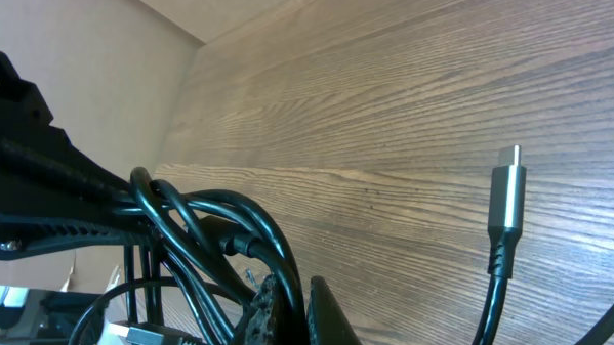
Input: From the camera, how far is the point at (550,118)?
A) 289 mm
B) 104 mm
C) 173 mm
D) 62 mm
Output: A
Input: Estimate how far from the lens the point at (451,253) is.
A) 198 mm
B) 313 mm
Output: B
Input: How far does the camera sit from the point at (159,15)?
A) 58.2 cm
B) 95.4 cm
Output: B
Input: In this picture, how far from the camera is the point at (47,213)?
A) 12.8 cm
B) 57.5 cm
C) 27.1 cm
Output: A
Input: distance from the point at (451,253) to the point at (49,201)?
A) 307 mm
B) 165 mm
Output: A
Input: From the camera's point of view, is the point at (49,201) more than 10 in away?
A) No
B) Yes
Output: A
